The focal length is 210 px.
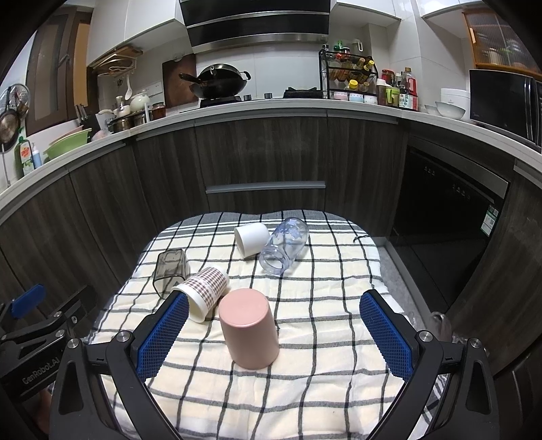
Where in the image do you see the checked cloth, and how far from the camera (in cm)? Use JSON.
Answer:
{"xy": [322, 322], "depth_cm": 30.6}

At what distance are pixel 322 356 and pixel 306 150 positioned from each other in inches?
32.63

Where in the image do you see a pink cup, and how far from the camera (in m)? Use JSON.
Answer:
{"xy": [249, 333], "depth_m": 0.205}

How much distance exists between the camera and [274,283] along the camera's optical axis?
1.281 feet

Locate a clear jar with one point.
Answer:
(285, 249)

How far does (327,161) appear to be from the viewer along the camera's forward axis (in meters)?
0.901

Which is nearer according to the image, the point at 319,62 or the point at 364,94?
the point at 364,94

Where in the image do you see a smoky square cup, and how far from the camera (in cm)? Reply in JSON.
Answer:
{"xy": [169, 269], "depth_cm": 35.1}

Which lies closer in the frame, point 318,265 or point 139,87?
point 318,265

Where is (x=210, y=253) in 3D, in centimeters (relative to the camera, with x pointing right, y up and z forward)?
(-15.2, -4.8, 47.5)

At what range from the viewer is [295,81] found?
1.127 meters

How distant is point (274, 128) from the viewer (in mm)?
821

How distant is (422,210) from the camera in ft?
2.424

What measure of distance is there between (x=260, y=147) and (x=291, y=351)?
32.37 inches

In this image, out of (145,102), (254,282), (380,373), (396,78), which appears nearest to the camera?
(380,373)

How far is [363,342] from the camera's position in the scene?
0.264m

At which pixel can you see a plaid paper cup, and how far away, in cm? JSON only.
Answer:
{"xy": [203, 291], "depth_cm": 30.6}

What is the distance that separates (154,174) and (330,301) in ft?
3.368

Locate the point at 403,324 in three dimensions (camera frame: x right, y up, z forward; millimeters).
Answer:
(55, -39, 71)

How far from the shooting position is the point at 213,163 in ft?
2.997

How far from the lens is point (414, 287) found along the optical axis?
0.824 meters

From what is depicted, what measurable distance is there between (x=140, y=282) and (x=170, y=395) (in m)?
0.271

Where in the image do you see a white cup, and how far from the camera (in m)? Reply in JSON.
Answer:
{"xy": [251, 236], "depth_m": 0.426}
